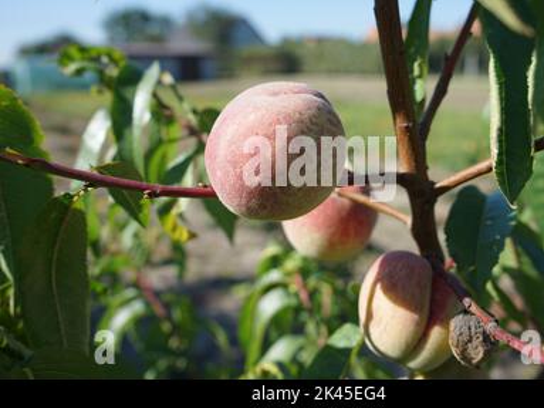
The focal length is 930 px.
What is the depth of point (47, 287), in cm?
52.1
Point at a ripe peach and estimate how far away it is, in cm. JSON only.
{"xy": [276, 154], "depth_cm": 43.9}
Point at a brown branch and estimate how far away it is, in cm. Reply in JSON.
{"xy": [503, 333], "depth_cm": 43.0}
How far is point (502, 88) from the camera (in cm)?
41.3
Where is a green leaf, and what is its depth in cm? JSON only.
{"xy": [509, 105], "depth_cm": 41.5}
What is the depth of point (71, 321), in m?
0.53
